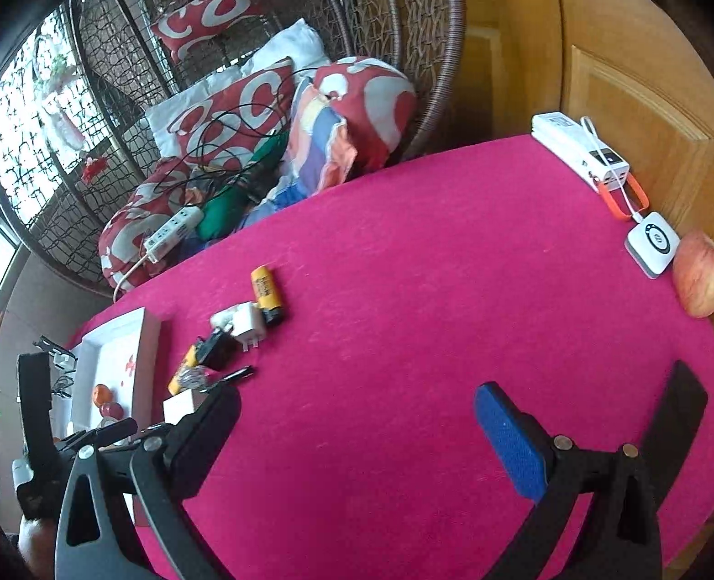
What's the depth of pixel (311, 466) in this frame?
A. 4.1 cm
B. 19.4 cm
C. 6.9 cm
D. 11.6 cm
B. 19.4 cm
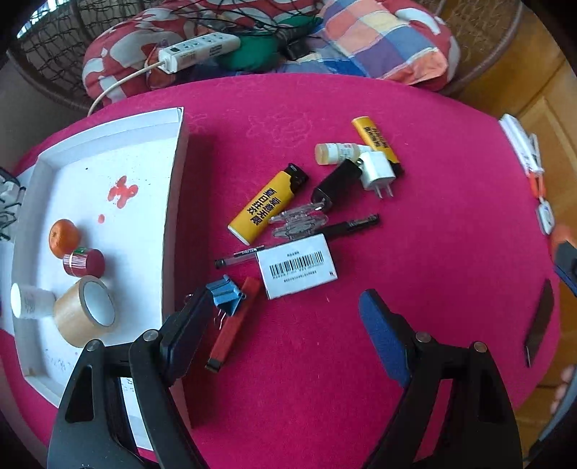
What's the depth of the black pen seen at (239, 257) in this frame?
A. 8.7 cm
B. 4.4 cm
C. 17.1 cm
C. 17.1 cm
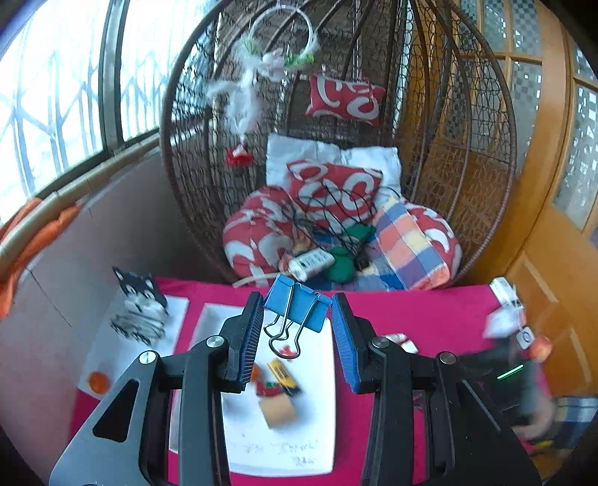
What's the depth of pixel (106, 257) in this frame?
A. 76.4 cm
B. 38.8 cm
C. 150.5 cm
B. 38.8 cm
